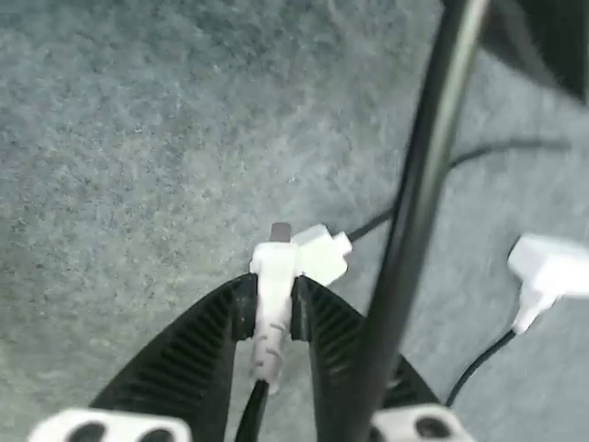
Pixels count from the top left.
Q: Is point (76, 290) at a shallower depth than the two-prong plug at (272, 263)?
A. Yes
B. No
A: B
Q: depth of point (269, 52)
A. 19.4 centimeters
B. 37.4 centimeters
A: A
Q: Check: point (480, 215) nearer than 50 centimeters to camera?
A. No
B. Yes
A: B
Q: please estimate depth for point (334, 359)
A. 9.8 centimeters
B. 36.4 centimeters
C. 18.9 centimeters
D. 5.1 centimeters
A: A
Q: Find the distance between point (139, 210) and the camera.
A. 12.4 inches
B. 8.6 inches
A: B
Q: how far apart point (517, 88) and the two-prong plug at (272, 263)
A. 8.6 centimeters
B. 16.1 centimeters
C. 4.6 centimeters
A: B
